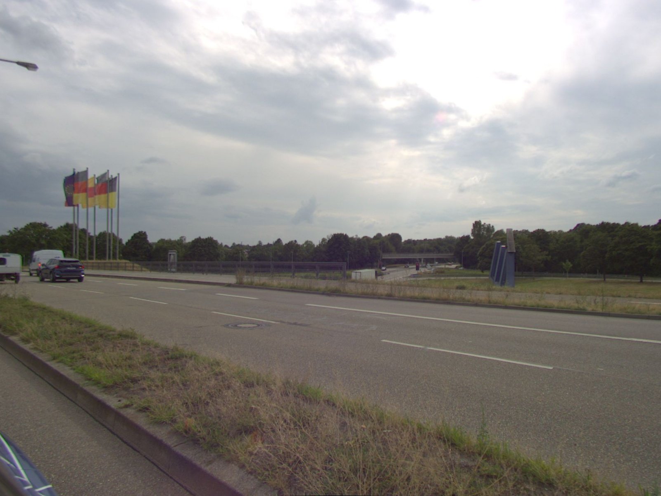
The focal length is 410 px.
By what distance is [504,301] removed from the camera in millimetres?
14715

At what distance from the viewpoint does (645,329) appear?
9956mm

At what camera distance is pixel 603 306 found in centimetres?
1350

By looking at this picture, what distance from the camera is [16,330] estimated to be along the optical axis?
7.13 meters

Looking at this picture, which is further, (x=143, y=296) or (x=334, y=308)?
(x=143, y=296)

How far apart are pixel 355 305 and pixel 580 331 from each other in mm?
7718

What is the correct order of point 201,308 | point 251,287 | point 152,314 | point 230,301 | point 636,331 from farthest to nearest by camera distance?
point 251,287, point 230,301, point 201,308, point 152,314, point 636,331

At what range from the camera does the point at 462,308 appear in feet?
48.1

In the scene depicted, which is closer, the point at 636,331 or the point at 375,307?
the point at 636,331

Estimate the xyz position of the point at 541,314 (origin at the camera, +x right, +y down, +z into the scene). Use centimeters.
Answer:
(675, 206, 1306)

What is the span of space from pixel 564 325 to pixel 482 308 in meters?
4.20

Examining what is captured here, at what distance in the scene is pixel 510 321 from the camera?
11285 mm

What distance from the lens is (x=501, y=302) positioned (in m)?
14.8

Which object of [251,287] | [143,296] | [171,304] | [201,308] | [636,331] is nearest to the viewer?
[636,331]

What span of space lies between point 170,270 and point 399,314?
103 ft

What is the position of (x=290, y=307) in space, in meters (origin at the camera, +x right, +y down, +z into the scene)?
(-1.40, 2.01, 14.42)

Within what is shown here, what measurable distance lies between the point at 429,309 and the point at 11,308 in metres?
11.6

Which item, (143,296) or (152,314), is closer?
(152,314)

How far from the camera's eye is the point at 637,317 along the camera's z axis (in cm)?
1229

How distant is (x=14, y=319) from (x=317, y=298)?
39.2ft

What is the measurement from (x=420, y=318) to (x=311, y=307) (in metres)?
4.28

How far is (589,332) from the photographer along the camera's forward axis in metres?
9.18

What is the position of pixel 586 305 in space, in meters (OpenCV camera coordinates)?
(8.62, 1.88, 13.77)
